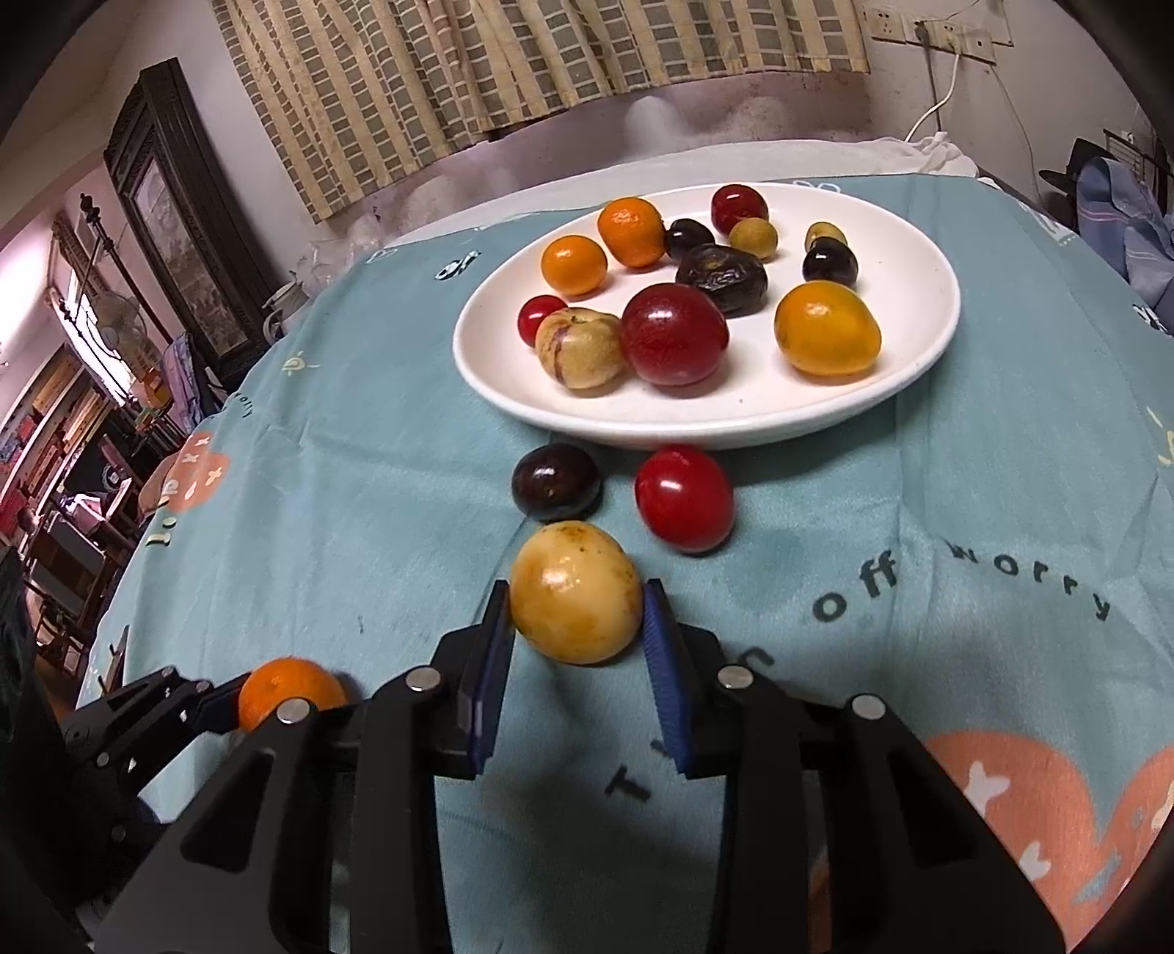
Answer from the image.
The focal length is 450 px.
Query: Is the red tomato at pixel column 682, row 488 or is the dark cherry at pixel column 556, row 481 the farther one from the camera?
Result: the dark cherry
